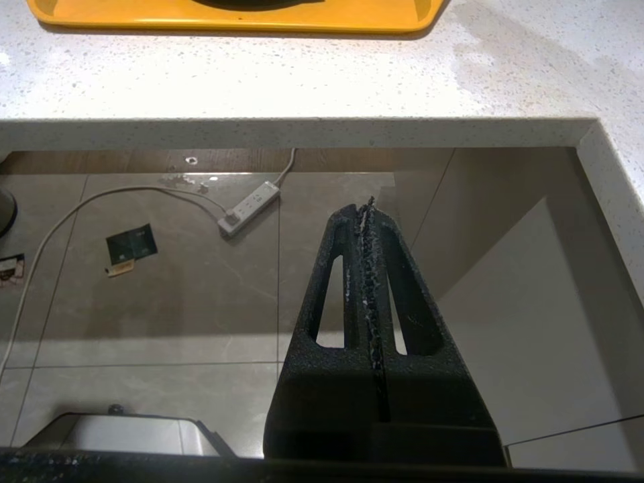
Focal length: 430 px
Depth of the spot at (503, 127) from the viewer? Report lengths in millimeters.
Around 377 mm
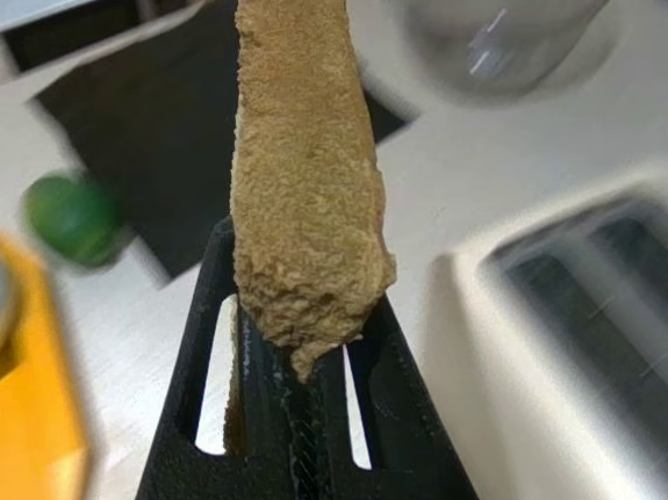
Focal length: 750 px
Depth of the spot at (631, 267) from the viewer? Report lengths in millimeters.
Around 341 mm
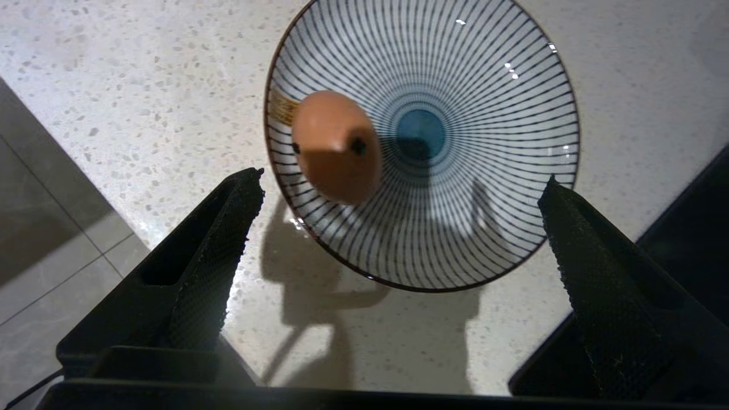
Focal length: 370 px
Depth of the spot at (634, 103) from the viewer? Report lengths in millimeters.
Around 260 mm
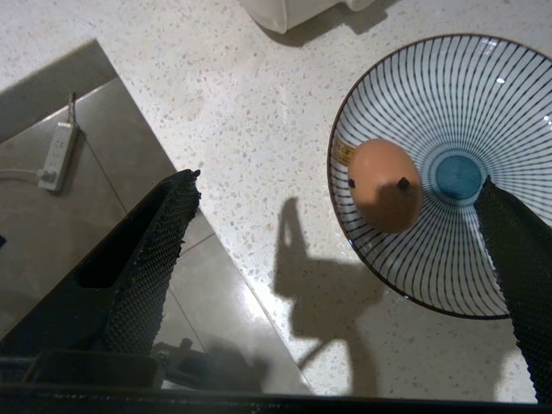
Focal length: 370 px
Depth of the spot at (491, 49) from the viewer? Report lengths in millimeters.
Around 222 mm
